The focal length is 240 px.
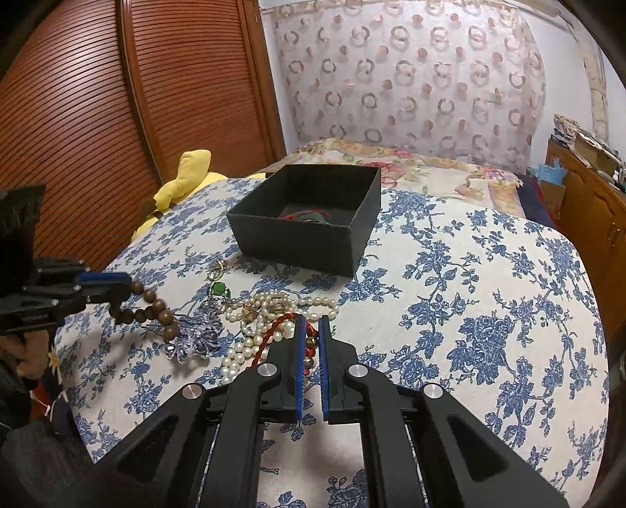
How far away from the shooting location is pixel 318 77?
1653 millimetres

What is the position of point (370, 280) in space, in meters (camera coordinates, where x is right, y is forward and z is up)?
(0.053, 0.210, -0.015)

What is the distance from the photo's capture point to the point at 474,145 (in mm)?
1452

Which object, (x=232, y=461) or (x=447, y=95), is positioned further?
(x=447, y=95)

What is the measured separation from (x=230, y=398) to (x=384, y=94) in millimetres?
2149

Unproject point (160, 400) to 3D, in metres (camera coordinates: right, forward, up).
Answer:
(-0.123, 0.145, -0.112)

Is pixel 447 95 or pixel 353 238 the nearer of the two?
pixel 353 238

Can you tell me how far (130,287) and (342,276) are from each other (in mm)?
189

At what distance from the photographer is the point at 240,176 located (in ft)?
3.871

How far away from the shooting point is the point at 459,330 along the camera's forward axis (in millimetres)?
156

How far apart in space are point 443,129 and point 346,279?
1.992 metres

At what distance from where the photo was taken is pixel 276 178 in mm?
288

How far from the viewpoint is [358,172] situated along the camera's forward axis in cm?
26.7

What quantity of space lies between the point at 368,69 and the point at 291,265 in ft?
6.712

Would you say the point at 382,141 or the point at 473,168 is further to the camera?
the point at 382,141

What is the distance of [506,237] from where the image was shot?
0.218m

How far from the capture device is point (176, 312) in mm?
215
